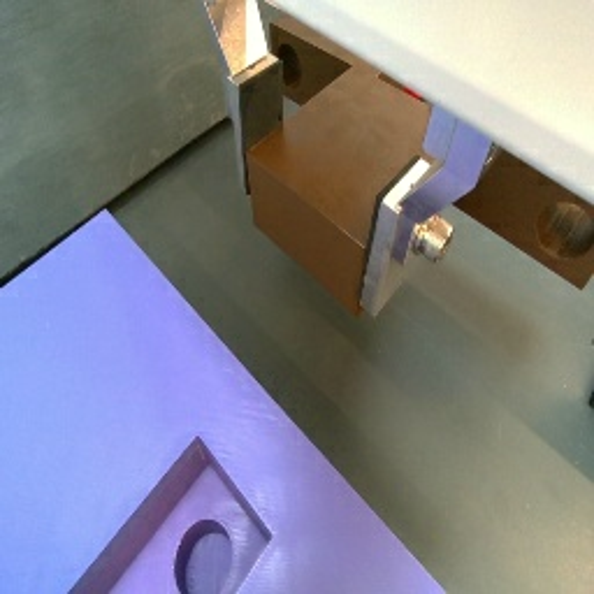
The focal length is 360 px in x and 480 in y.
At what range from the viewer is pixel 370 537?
101 millimetres

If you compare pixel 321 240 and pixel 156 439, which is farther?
pixel 321 240

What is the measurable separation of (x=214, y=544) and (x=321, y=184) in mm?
111

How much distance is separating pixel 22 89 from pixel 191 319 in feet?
0.591

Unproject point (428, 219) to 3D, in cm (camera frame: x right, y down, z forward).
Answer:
(4.3, -1.9, 11.2)

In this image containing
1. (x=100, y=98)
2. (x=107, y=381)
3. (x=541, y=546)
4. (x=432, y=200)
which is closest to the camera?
(x=432, y=200)

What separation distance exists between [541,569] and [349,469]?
0.261 ft

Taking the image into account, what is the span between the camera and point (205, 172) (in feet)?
0.883

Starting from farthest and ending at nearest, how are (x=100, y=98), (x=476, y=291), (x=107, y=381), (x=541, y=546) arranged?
1. (x=100, y=98)
2. (x=476, y=291)
3. (x=541, y=546)
4. (x=107, y=381)

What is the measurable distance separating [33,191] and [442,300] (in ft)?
0.824

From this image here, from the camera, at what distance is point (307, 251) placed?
0.512 feet

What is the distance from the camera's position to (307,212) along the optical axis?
0.476ft

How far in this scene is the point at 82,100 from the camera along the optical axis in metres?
0.236

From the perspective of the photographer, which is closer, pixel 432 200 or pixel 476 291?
pixel 432 200

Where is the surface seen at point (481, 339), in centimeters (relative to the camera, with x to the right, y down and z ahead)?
(10.3, 1.6, 19.5)

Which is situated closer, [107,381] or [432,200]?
[432,200]

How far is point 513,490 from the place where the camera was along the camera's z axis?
0.518 feet

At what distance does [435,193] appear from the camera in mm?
105

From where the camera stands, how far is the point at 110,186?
0.246m

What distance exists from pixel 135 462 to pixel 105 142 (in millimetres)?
191

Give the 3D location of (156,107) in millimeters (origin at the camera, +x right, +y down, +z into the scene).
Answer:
(-96, -104, 261)

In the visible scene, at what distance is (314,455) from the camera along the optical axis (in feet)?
0.369

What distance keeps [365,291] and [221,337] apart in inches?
3.61
